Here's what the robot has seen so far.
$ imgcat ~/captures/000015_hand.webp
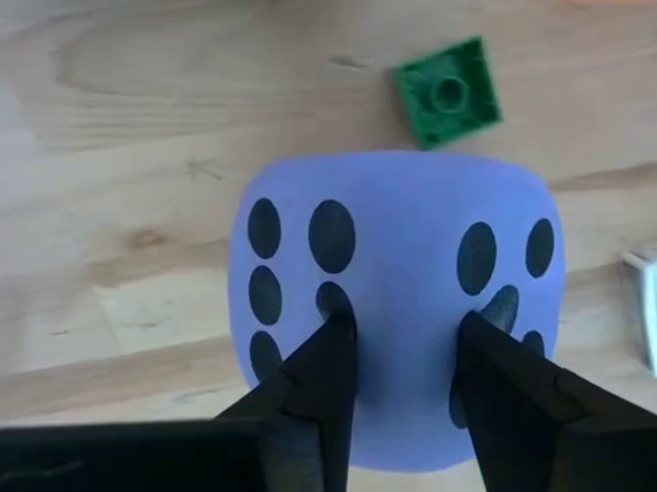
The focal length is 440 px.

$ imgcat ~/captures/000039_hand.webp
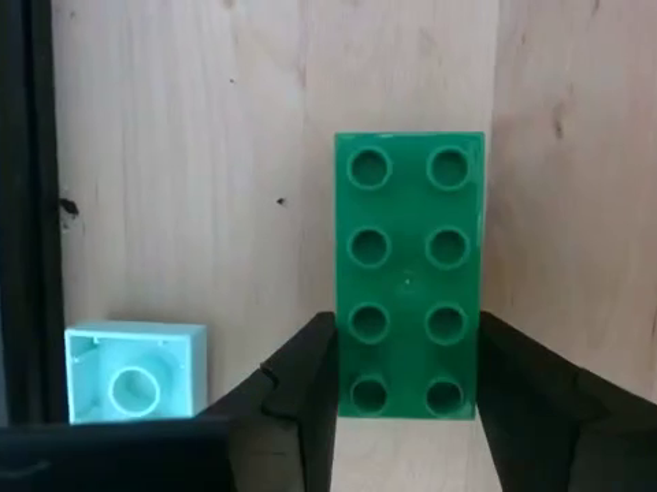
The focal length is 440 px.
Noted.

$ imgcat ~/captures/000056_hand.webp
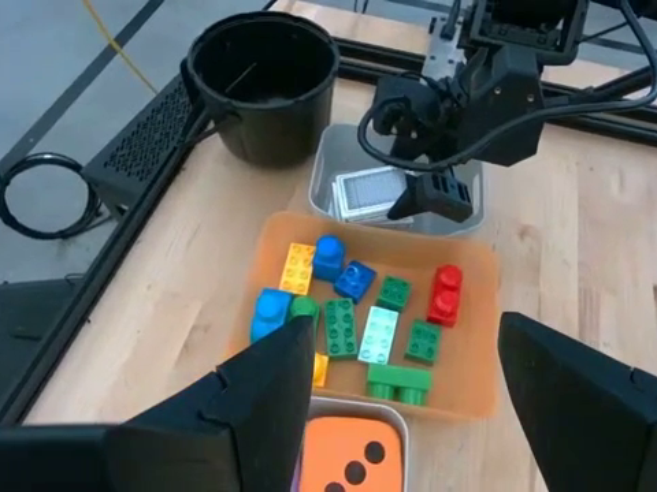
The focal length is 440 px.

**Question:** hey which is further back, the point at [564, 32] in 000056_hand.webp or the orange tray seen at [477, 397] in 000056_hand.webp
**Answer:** the orange tray seen at [477, 397] in 000056_hand.webp

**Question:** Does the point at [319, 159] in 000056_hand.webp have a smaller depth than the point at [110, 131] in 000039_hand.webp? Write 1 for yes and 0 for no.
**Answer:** 0

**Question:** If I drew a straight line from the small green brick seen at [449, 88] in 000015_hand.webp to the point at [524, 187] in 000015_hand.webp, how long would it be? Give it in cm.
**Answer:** 7.2 cm

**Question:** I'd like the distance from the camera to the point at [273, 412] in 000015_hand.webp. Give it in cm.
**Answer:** 6.2 cm

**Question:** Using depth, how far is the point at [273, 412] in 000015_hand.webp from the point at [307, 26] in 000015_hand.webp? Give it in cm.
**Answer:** 15.0 cm

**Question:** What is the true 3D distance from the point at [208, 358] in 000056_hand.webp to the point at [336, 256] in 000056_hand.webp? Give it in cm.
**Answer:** 17.2 cm

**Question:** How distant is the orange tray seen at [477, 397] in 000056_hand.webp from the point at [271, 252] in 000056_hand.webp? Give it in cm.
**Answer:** 28.2 cm

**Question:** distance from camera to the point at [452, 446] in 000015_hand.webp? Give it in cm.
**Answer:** 10.0 cm

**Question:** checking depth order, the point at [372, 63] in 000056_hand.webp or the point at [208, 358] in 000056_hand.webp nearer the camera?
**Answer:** the point at [208, 358] in 000056_hand.webp

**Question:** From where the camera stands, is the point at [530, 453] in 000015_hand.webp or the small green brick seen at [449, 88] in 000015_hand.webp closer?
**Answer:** the point at [530, 453] in 000015_hand.webp

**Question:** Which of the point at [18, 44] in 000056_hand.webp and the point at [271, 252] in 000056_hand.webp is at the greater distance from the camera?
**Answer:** the point at [18, 44] in 000056_hand.webp

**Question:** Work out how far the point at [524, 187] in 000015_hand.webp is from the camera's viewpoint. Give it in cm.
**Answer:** 10.2 cm

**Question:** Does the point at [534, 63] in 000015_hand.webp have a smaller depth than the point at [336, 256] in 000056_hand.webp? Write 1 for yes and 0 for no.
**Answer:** 1

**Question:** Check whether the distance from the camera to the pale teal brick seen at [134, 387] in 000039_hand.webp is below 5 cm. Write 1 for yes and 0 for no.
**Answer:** 0

